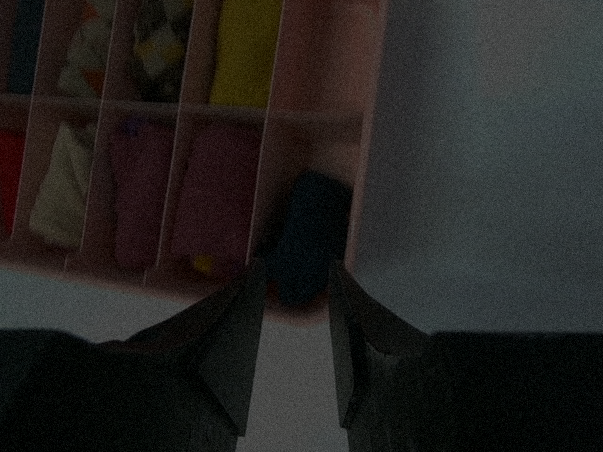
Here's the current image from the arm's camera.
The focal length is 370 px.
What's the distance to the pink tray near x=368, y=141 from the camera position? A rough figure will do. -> The pink tray near x=368, y=141 sits about 19 centimeters away.
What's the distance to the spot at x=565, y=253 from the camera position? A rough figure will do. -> Roughly 24 centimeters from the viewpoint.
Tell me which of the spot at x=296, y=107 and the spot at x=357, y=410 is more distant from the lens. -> The farther one is the spot at x=296, y=107.
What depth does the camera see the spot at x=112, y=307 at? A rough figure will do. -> Depth: 31 centimeters.
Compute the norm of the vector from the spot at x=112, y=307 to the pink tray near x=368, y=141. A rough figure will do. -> Roughly 26 centimeters.
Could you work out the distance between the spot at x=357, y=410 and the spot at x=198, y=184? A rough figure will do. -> 19 centimeters
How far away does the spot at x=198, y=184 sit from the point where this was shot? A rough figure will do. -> I'd estimate 23 centimeters.
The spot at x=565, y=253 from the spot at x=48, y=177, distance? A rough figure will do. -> The distance is about 35 centimeters.
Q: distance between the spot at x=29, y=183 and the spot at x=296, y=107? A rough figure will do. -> Roughly 20 centimeters in a straight line.
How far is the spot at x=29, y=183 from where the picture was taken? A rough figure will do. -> About 26 centimeters from the camera.
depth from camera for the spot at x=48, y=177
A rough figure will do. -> Its depth is about 25 centimeters.
